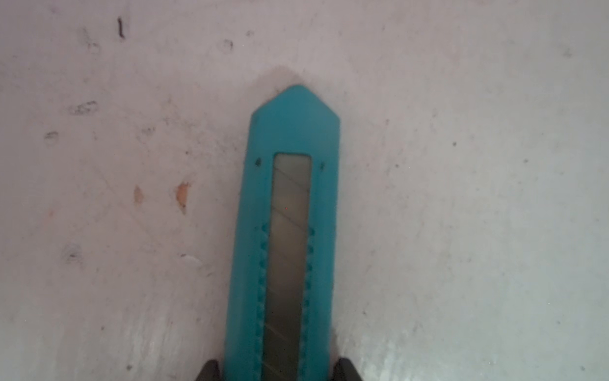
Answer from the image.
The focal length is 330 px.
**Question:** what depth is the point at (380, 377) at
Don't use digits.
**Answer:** Ten centimetres.

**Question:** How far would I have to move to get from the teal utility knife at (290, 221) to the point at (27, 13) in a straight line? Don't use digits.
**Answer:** Nine centimetres.

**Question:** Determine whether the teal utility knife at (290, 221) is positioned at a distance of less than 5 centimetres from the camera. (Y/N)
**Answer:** N.

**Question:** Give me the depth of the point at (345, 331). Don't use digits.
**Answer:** Ten centimetres.

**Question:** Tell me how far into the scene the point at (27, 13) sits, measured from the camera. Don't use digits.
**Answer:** Eight centimetres.

